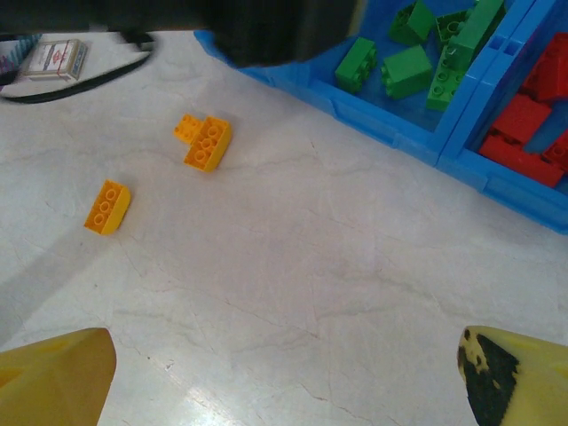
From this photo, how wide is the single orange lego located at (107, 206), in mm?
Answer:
It measures about 39 millimeters.
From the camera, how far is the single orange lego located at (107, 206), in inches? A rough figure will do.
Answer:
The depth is 17 inches.
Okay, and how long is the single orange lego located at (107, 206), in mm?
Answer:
Maybe 63 millimeters.
